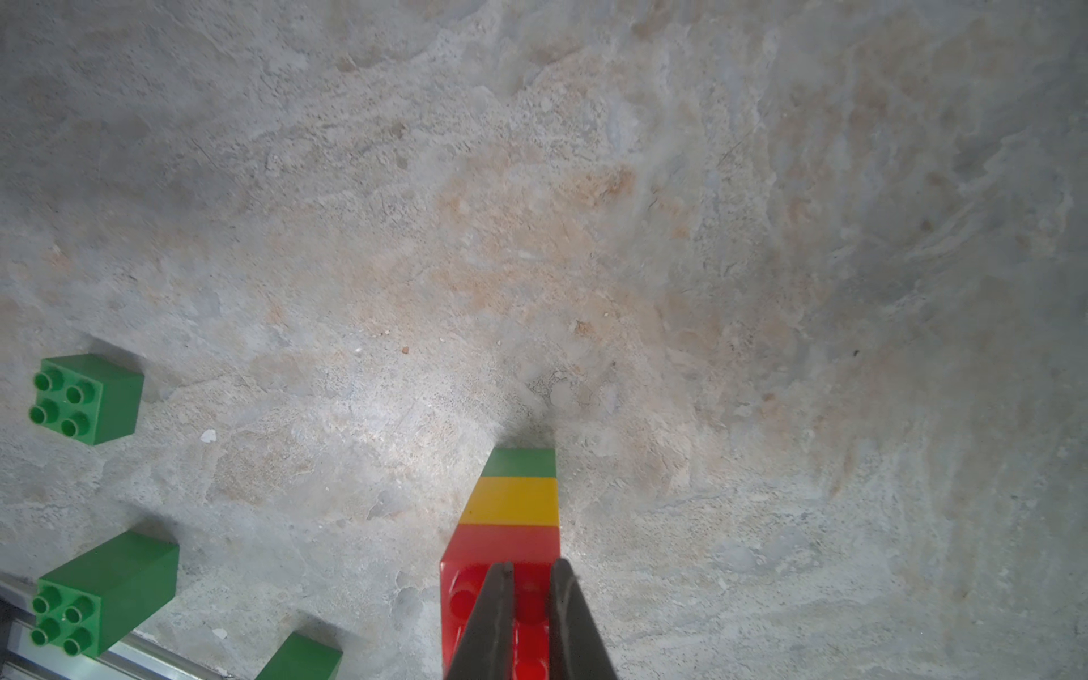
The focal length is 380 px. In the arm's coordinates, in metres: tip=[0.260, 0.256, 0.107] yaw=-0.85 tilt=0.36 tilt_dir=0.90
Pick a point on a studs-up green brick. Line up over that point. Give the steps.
Studs-up green brick: pixel (88, 392)
Where the gripper would land: (535, 534)
Offset right in the image ≈ -0.219 m
Offset up in the image ≈ 0.025 m
Image right, in the arm's axes = (cos(yaw), sin(yaw)) = (cos(-0.85), sin(-0.85)) = (0.660, -0.751)
Image up, in the arm's axes = (-sin(yaw), cos(yaw)) = (0.751, 0.660)
Move = offset right · image right + offset up · image up = -0.219 · (0.660, -0.751) + 0.025 · (0.751, 0.660) = (-0.126, 0.181) m
Target = tip + move = (0.260, 0.256) + (-0.126, 0.181) = (0.134, 0.437) m
Length of the move = √((-0.126)² + 0.181²) = 0.221 m
Lined up already (within 0.02 m)? 0.221 ≥ 0.02, so no
